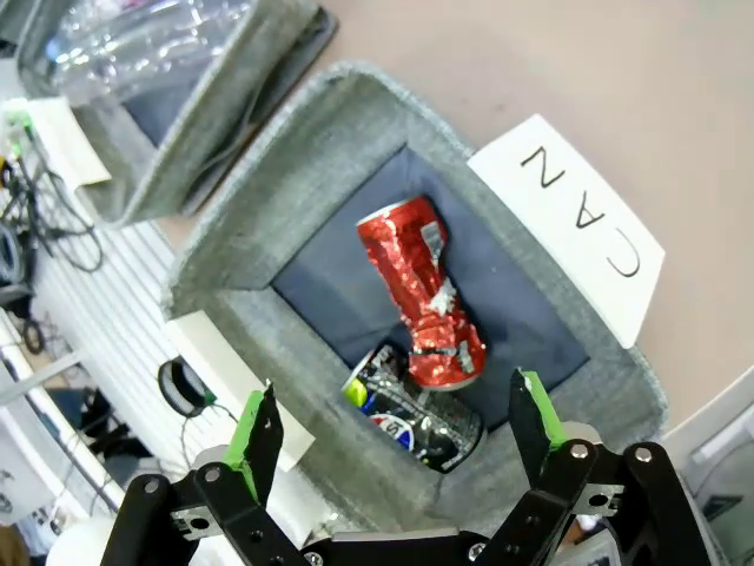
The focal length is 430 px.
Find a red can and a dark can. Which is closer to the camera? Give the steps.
Red can: at (404, 236), depth ≈ 26.1 cm
Dark can: at (432, 425), depth ≈ 29.6 cm
Compare the depths: 26.1 < 29.6
Closer: red can
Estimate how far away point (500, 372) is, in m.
0.317
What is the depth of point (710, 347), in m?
0.267
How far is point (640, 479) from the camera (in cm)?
8.1
